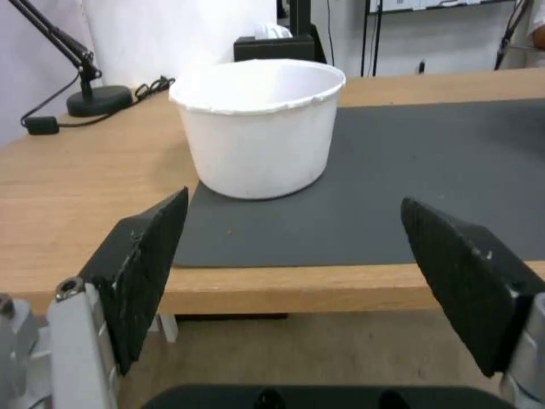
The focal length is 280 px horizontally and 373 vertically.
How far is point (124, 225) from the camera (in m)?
0.096
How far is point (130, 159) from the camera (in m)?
0.466
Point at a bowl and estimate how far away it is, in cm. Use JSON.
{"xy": [258, 128], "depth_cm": 29.1}
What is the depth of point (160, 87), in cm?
78.1
